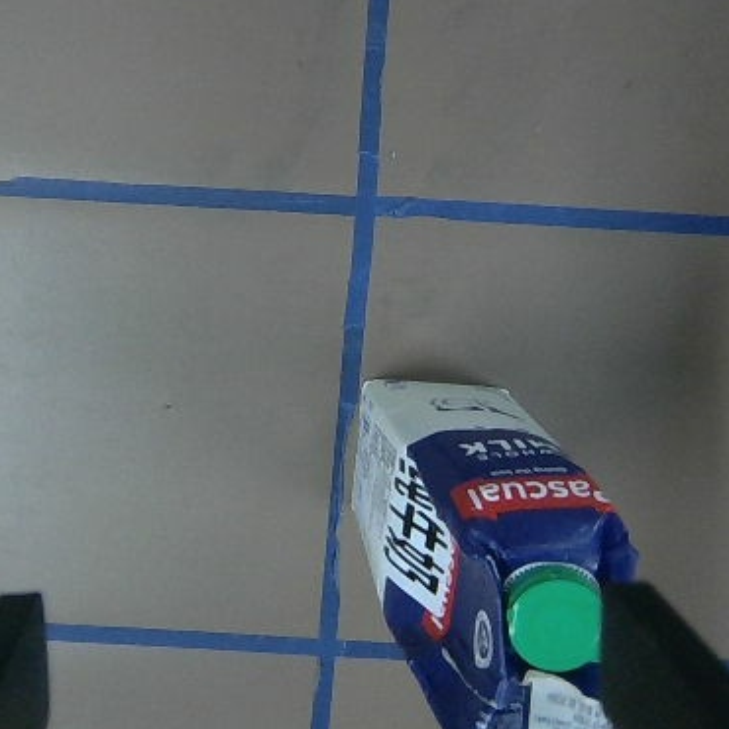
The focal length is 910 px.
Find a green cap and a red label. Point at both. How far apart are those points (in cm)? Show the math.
Green cap: at (553, 596), depth ≈ 28.3 cm
Red label: at (488, 498), depth ≈ 30.6 cm
Difference in the image plane ≈ 2.9 cm
Depth difference = 30.6 - 28.3 = 2.3 cm
Distance = √(difference in the image plane² + depth difference²) = √(2.9² + 2.3²) = 3.7 cm
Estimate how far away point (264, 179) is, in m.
0.453
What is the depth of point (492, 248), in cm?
45.9
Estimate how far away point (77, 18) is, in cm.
44.0
